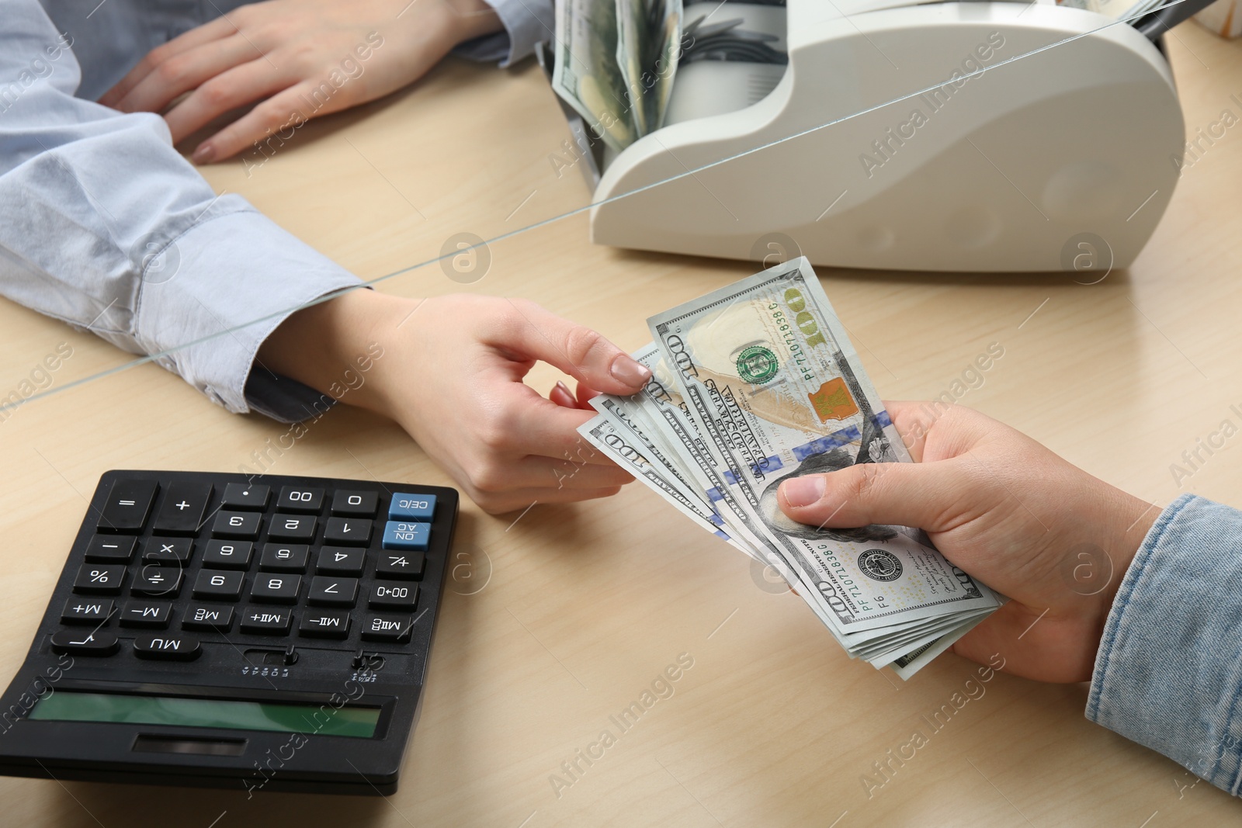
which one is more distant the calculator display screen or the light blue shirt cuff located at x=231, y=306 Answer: the light blue shirt cuff
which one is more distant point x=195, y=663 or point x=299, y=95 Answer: point x=299, y=95
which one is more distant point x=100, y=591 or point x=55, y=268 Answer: point x=55, y=268
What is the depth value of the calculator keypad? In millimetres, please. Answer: around 455 millimeters
